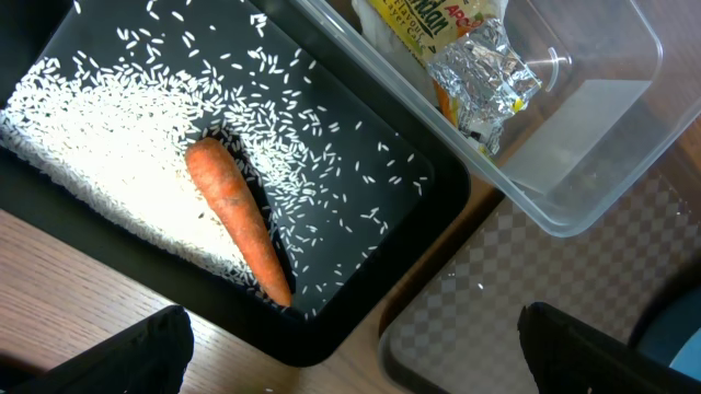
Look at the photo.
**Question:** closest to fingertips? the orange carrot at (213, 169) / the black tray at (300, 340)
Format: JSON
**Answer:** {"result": "orange carrot"}

